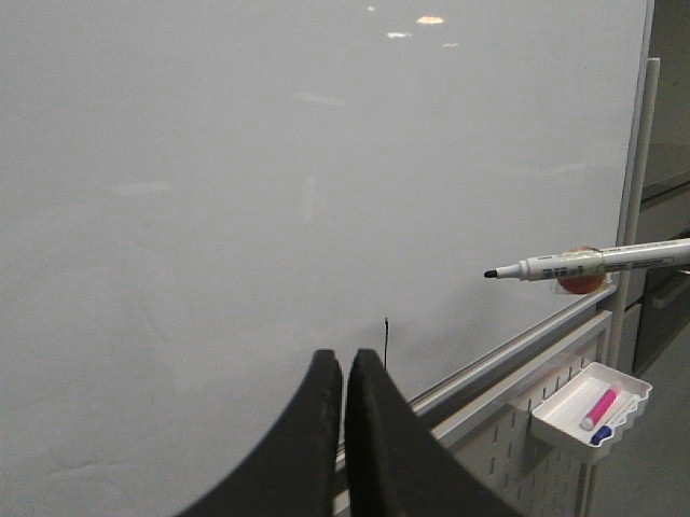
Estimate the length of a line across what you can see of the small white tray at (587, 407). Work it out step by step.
Actual size ≈ 9.1 cm
Edge pixels: (565, 385), (621, 437)
Size in pixels = √((621 − 565)² + (437 − 385)²) = 76 px
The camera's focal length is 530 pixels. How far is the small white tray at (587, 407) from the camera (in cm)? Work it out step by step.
Depth = focal length × actual size / size in pixels = 530 × 9.1 / 76 = 63.5 cm
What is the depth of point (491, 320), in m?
0.530
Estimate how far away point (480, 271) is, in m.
0.502
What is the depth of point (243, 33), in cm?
29.4
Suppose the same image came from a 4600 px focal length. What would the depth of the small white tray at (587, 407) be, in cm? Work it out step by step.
Depth = focal length × actual size / size in pixels = 4600 × 9.1 / 76 = 550.8 cm
